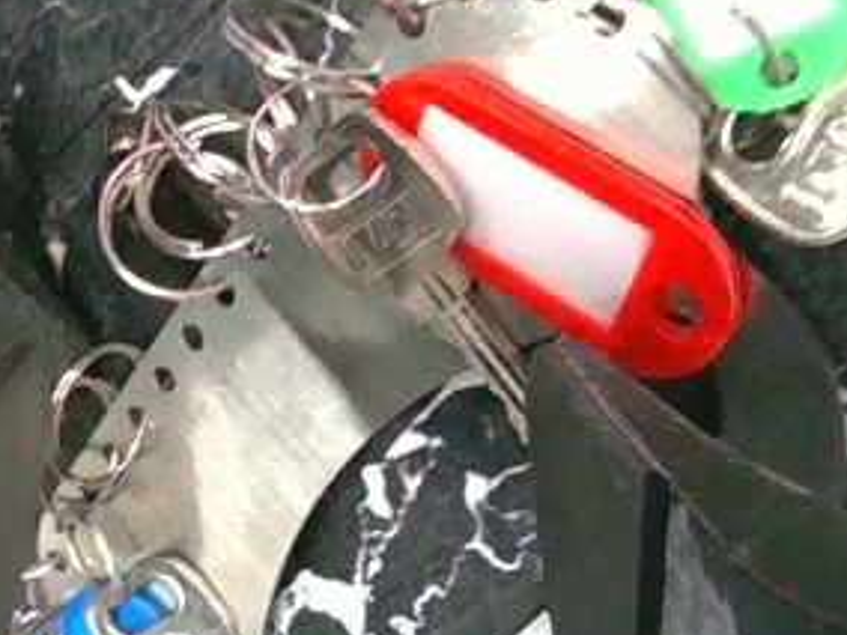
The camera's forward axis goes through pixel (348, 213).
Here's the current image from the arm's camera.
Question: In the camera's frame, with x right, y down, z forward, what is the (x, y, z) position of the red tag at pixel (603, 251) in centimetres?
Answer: (2.8, 0.4, 14.4)

